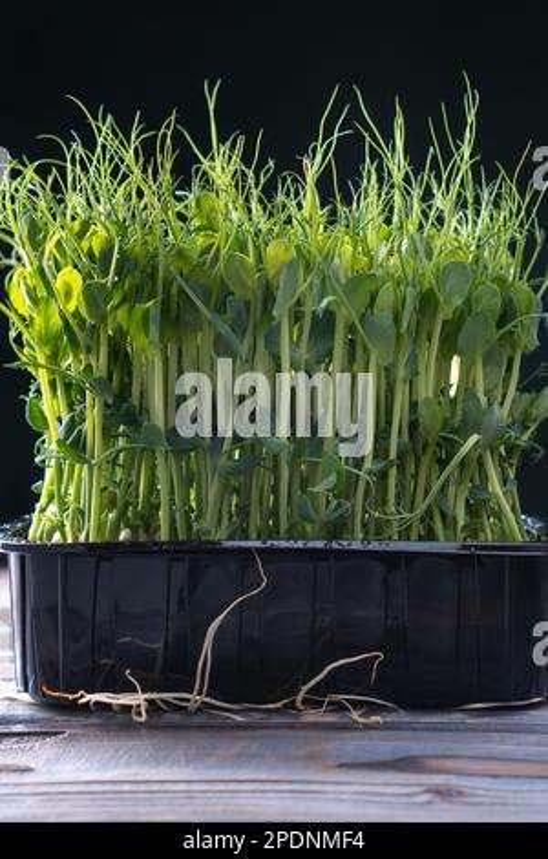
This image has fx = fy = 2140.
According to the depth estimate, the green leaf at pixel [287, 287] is sixty-three centimetres from the camera.
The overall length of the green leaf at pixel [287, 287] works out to two centimetres.
